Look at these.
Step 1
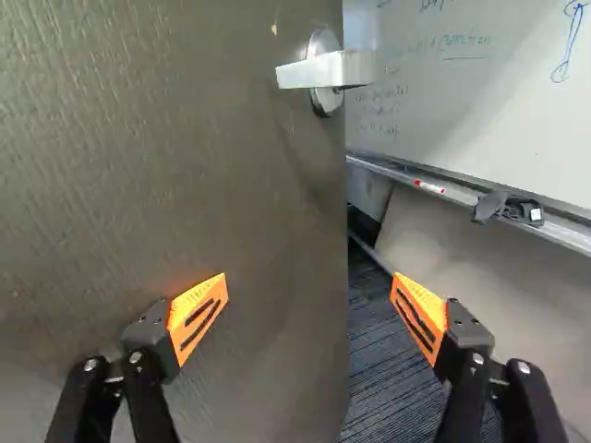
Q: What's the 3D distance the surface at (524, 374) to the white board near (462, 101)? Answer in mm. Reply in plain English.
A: The direct distance between the surface at (524, 374) and the white board near (462, 101) works out to 790 millimeters.
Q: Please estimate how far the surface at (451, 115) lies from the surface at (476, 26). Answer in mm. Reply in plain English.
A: A string stretched from the surface at (451, 115) to the surface at (476, 26) would measure 217 millimeters.
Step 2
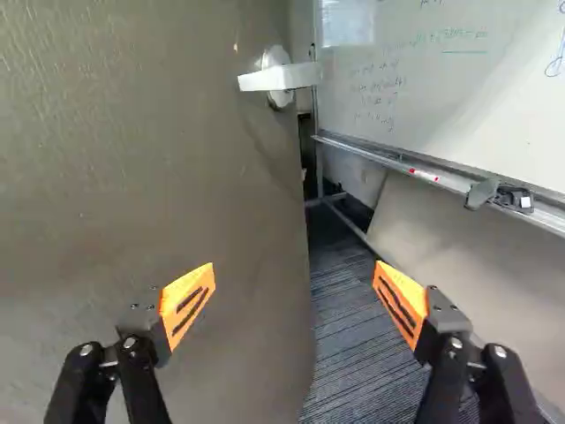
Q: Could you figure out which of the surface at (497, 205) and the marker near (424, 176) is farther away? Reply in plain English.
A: Between the surface at (497, 205) and the marker near (424, 176), the more distant from the lens is the marker near (424, 176).
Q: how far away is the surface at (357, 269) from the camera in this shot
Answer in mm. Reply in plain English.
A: Measured from the camera, the surface at (357, 269) is 1285 millimeters away.
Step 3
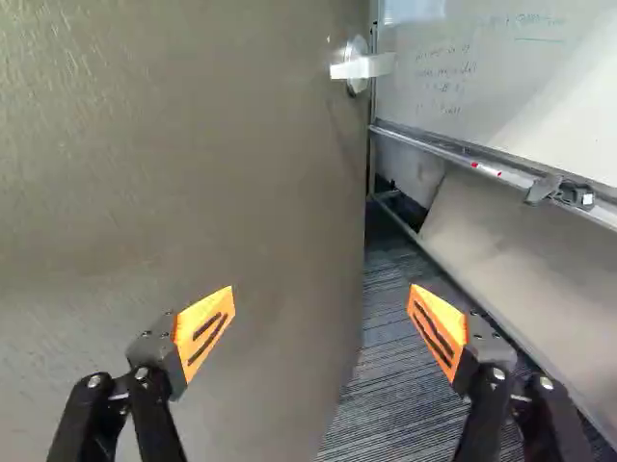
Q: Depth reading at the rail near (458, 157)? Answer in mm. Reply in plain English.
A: The distance between the lens and the rail near (458, 157) is 927 millimeters.
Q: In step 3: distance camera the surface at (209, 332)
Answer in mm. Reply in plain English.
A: The range from the camera to the surface at (209, 332) is 152 millimeters.
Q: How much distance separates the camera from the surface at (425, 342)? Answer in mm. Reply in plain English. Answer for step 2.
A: The distance between the lens and the surface at (425, 342) is 115 millimeters.
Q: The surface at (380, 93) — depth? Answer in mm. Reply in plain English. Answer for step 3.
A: Seen from the camera, the surface at (380, 93) lies at a depth of 1494 millimeters.
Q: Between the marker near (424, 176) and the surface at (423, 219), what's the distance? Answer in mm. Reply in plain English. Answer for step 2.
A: The marker near (424, 176) and the surface at (423, 219) are 378 millimeters apart.
